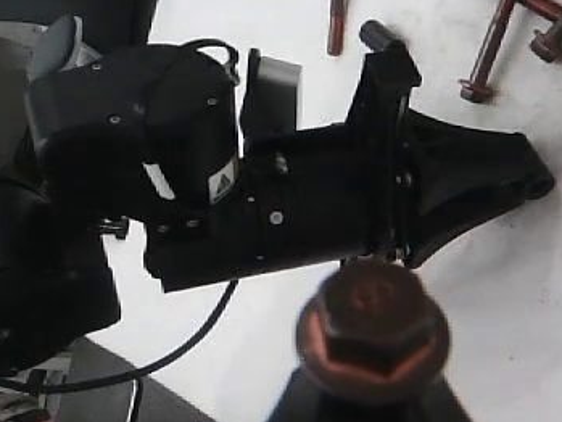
Question: farther from camera: the surface at <161, 229> than the surface at <119, 33>? Return a boolean.
Answer: False

Question: What's the distance to the surface at <108, 157> from the camera position?
Answer: 317 millimetres

Question: What's the distance to the surface at <416, 163> from the camera position?
Answer: 350 millimetres

Question: Estimate how far from the lens the surface at <173, 82> is.
Answer: 321 millimetres

Question: How far from the camera would you say the surface at <551, 308> is?
Answer: 380 millimetres

Question: From the camera, how far is the surface at <353, 229>?
Answer: 361 millimetres

